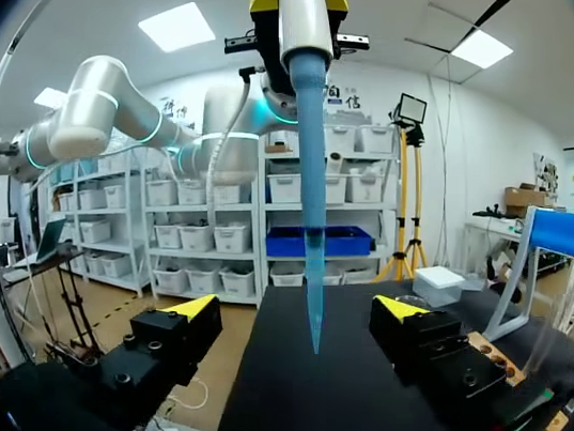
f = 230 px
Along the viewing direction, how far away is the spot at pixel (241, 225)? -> 195.3cm.
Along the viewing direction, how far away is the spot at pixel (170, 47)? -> 159.7cm.
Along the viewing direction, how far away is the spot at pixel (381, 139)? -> 168.9cm.
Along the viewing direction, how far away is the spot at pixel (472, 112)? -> 204.1cm.
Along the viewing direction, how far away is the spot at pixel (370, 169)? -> 158.2cm.
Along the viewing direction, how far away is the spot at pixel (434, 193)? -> 217.7cm.
